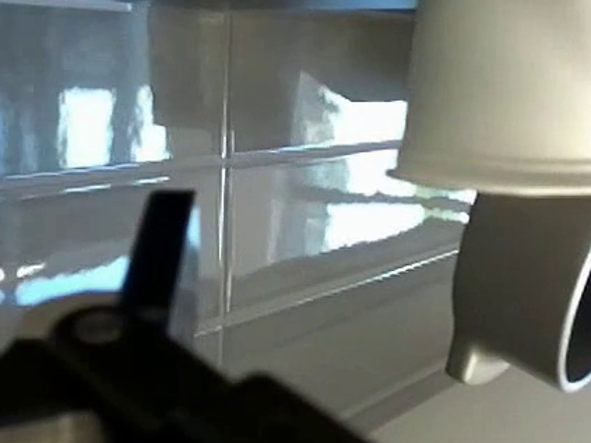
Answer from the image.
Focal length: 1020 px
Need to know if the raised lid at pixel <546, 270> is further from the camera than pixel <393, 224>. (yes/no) no
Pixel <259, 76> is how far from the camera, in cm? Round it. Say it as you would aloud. sixty-nine centimetres
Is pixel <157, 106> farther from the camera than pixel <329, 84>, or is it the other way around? pixel <329, 84>
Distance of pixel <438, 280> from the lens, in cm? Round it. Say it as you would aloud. ninety-eight centimetres
